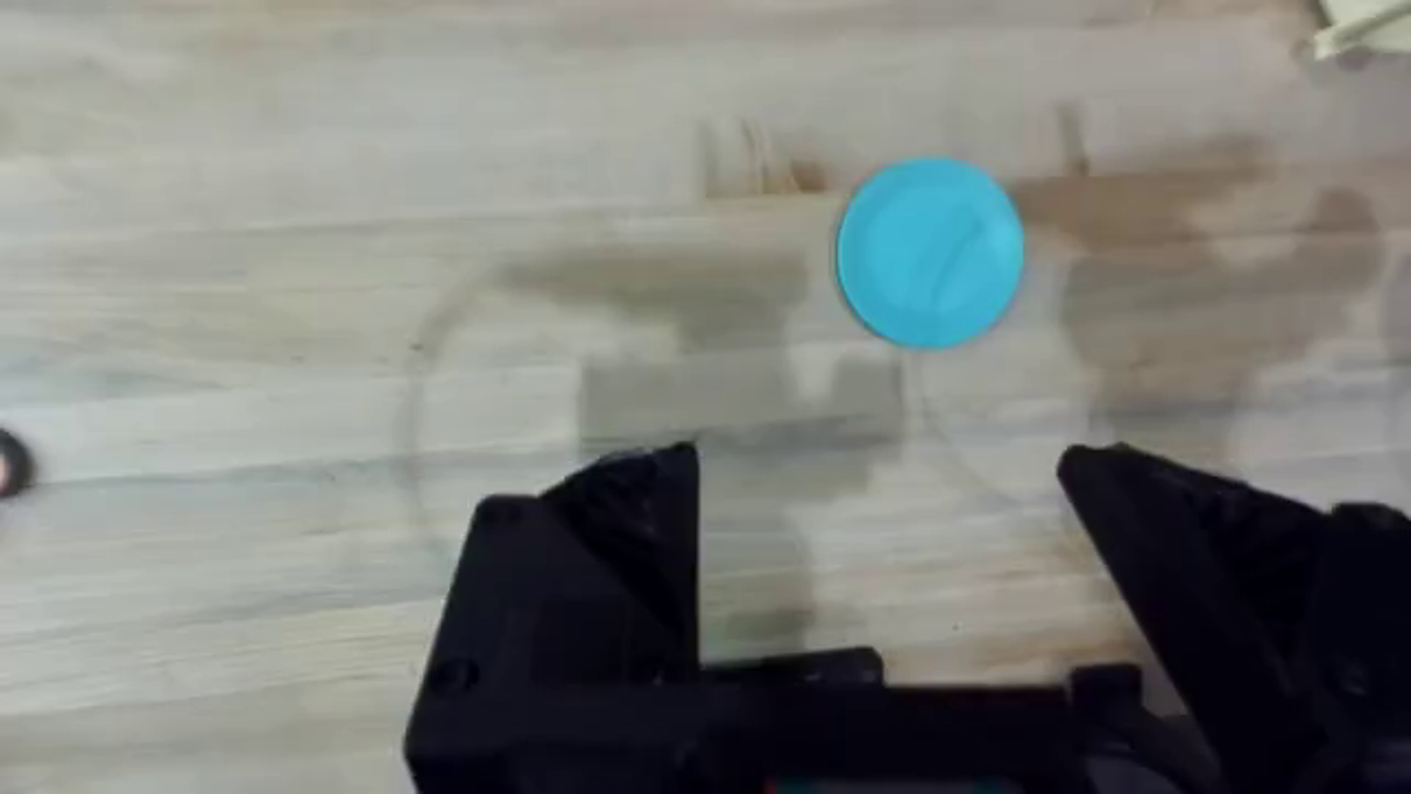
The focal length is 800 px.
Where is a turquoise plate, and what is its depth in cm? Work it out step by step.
Pixel: (927, 248)
Edges: (834, 253), (1024, 253)
Size in pixels = 1024 - 834 = 190 px
Actual size ≈ 11.7 cm
Distance from the camera = focal length × actual size / size in pixels = 800 × 11.7 / 190 = 49.3 cm
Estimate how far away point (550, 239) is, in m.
0.476
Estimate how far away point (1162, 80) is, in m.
0.494
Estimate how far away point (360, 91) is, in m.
0.461
